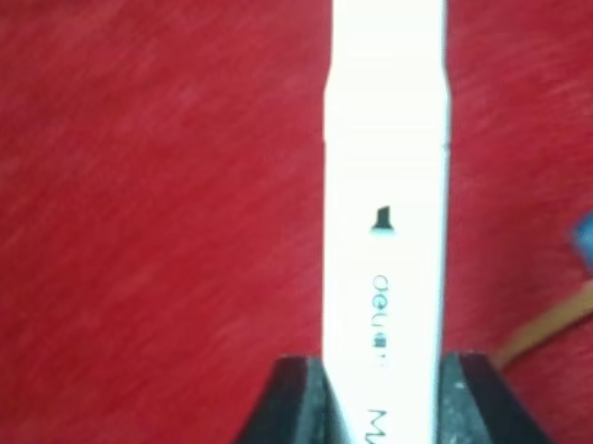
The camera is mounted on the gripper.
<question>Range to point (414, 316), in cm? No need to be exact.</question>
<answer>11</answer>
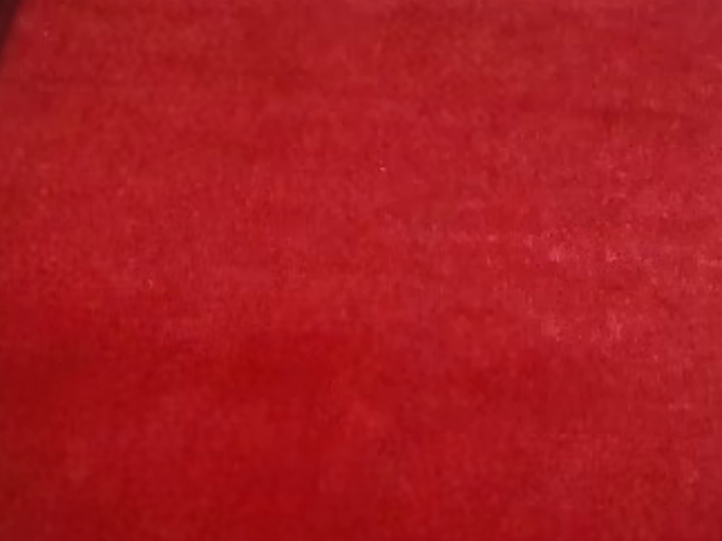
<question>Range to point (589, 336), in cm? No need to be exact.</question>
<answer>42</answer>
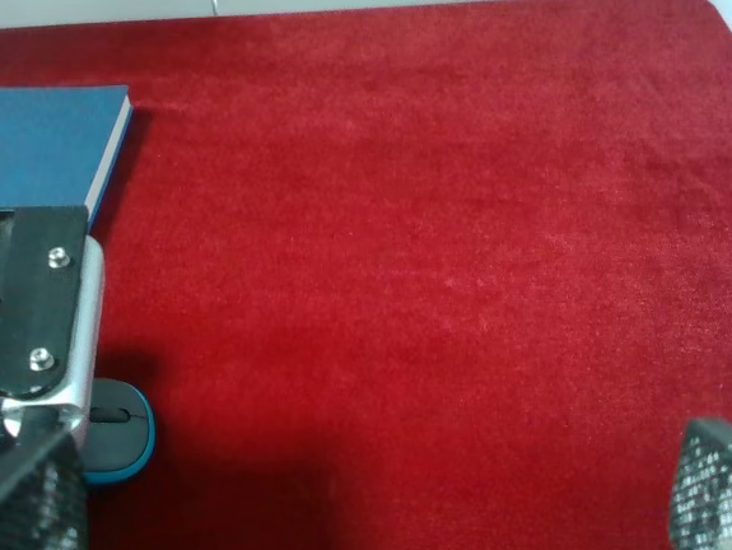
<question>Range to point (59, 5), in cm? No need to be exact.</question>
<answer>64</answer>
